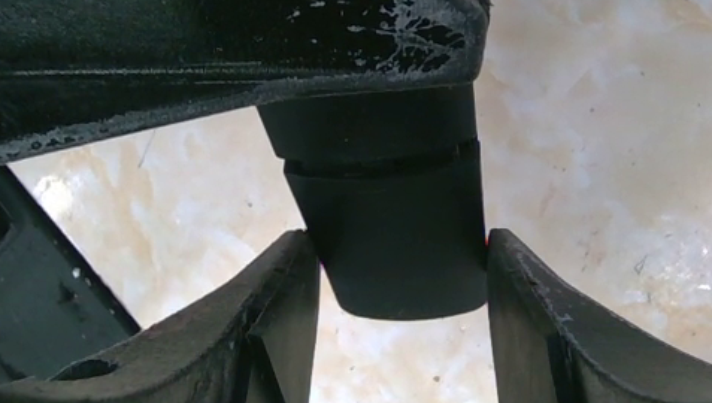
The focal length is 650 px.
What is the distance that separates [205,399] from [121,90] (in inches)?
1.68

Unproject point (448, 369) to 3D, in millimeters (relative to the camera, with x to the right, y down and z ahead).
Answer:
(36, 63, 248)

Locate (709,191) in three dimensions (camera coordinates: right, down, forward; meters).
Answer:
(0.117, -0.003, 0.204)

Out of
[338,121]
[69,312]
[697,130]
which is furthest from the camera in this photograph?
[69,312]

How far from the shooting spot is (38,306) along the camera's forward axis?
0.988 ft

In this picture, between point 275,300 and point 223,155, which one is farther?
point 223,155

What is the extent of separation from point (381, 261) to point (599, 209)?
0.353ft

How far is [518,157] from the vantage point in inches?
8.72

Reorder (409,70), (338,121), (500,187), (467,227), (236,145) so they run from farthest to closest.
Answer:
1. (236,145)
2. (500,187)
3. (467,227)
4. (338,121)
5. (409,70)

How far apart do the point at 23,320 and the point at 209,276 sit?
0.315ft

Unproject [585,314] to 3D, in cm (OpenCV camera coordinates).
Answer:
(3.4, 1.6, 9.3)

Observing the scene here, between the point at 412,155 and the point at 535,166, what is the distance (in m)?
0.111

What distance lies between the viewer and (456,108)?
0.376 ft

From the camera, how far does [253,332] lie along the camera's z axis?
9.0 centimetres

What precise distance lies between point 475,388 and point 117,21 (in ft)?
0.668

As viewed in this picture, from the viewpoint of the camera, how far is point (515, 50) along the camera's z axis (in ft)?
0.699

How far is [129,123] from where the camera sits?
8.7cm

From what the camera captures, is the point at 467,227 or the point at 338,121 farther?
the point at 467,227

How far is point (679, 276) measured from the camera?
0.699 feet

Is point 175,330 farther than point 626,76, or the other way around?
point 626,76

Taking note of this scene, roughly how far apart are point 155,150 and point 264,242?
5.8 centimetres

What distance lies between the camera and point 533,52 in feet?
0.694

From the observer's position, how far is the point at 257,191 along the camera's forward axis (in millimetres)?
256
